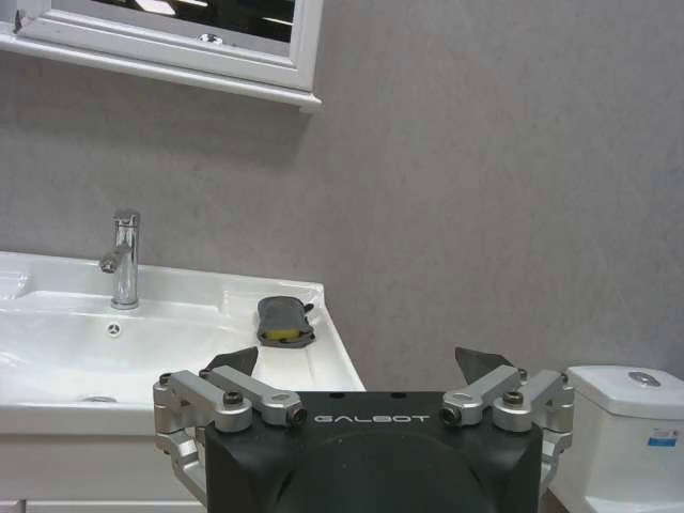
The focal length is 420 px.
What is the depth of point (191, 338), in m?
0.793
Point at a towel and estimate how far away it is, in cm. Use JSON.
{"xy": [285, 322], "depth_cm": 76.6}
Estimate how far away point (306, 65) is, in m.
0.748
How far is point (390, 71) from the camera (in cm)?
88.2
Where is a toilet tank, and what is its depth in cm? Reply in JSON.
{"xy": [631, 429], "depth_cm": 98.1}
